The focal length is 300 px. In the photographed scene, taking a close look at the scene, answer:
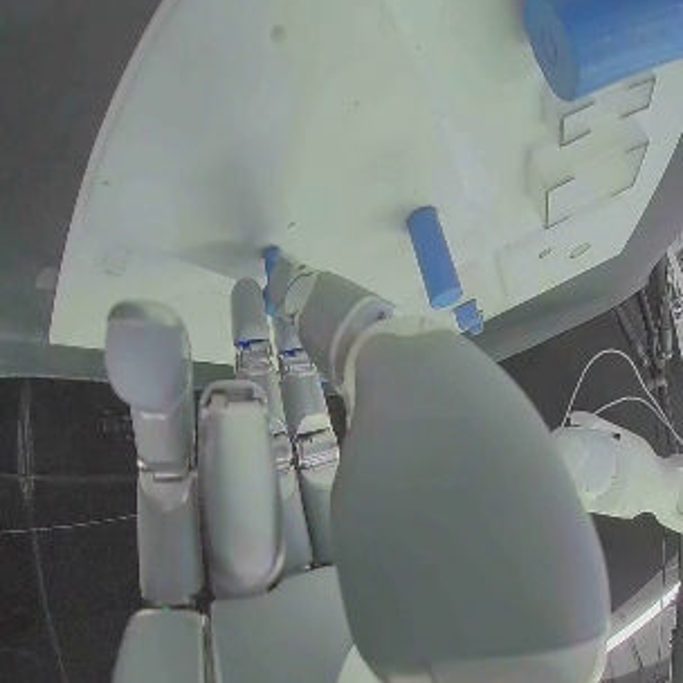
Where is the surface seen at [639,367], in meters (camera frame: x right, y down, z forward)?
(0.732, 0.029, 0.526)

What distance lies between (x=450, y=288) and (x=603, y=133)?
0.340 feet

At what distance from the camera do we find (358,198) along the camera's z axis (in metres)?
0.141

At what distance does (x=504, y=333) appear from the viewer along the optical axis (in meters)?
0.461

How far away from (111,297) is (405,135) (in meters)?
0.160

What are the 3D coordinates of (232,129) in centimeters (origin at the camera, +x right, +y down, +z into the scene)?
(-3.8, -5.9, 9.4)

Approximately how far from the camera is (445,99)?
0.102 m

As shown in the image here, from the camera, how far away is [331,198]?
5.36 inches

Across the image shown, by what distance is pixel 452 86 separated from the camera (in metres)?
0.097

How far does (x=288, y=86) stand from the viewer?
88mm

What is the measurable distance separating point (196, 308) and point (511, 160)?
0.192 metres

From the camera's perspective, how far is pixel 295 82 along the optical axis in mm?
87

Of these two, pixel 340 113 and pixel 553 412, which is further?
pixel 553 412

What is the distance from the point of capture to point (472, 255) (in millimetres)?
208

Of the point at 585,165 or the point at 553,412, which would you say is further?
the point at 553,412

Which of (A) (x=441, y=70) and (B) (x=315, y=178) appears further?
(B) (x=315, y=178)

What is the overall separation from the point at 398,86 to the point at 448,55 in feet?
0.065
